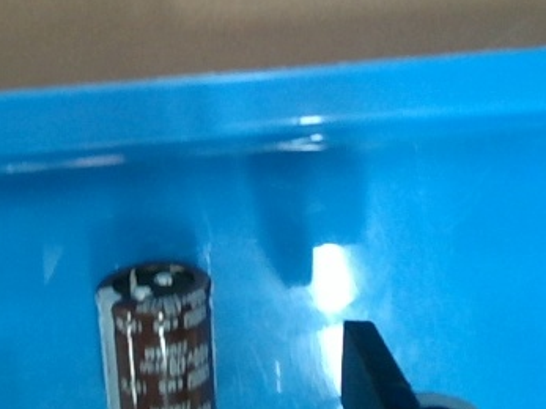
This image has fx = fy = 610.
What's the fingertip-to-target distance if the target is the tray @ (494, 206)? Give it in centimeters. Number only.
10.3
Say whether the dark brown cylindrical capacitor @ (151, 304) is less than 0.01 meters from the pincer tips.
no
